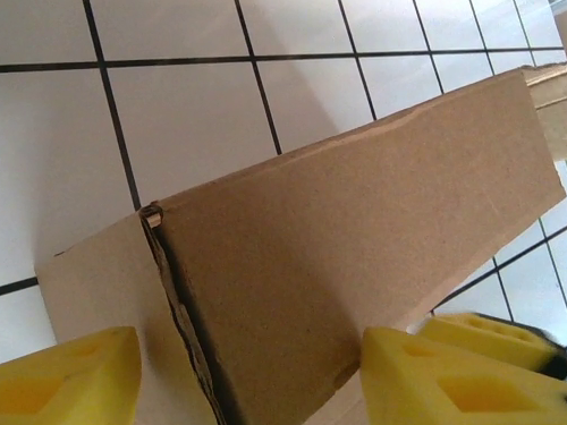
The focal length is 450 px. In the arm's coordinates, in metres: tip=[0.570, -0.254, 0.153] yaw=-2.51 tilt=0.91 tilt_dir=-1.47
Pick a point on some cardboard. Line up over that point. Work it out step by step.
Cardboard: at (336, 238)
Spot straight below the gripper: (248, 347)
Gap right in the image ~ 0.015 m
Gap up in the image ~ 0.022 m
Image right, in the arm's axes = (cos(yaw), sin(yaw)) = (cos(-2.51), sin(-2.51)) = (-0.807, -0.590)
Image up, in the arm's axes = (-sin(yaw), cos(yaw)) = (0.590, -0.807)
Move = gap right * image right + gap up * image up = 0.015 * (-0.807, -0.590) + 0.022 * (0.590, -0.807) = (0.001, -0.027) m
Target = tip + move = (0.570, -0.254) + (0.001, -0.027) = (0.571, -0.281) m
Distance to move = sqrt(0.001**2 + (-0.027)**2) = 0.027 m
Lined up to begin with (within 0.02 m)? 0.027 >= 0.02, so no
